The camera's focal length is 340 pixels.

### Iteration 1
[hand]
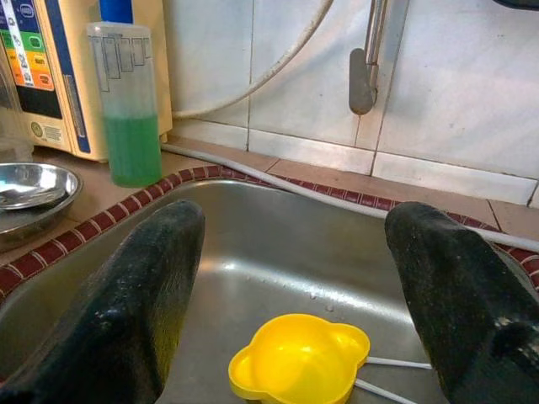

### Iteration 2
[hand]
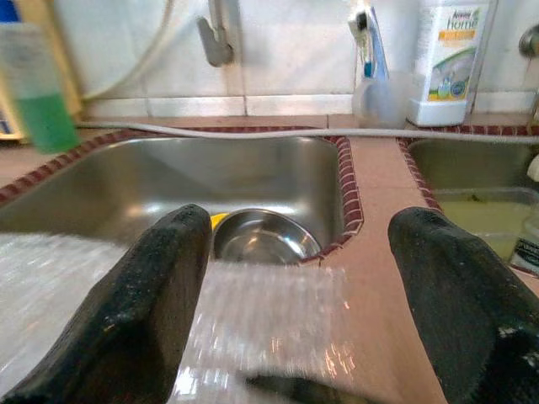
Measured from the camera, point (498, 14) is 486 mm away.
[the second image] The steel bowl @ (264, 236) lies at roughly 495 mm from the camera.
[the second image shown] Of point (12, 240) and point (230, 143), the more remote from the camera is point (230, 143).
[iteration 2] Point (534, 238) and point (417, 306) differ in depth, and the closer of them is point (417, 306).
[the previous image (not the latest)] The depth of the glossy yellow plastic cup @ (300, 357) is 370 mm.
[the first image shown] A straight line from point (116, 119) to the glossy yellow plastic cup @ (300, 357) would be 324 mm long.
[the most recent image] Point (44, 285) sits 217 mm from the camera.
